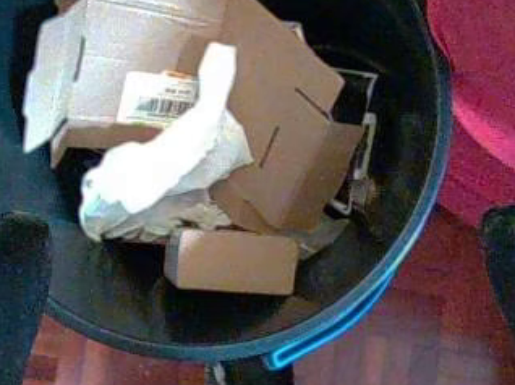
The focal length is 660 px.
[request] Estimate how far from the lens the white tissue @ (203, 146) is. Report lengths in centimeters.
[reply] 44
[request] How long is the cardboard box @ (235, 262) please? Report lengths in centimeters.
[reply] 8
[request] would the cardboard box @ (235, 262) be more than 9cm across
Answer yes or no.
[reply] no
